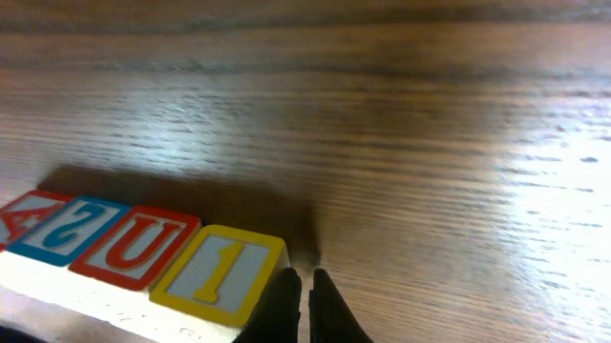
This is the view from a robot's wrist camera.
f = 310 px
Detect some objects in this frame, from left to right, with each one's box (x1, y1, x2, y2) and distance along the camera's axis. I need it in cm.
1. wooden letter block: [0, 191, 72, 251]; 11.7 cm
2. wooden letter block: [8, 197, 129, 266]; 10.1 cm
3. wooden letter block: [69, 207, 200, 291]; 9.7 cm
4. wooden letter block: [150, 225, 288, 327]; 8.6 cm

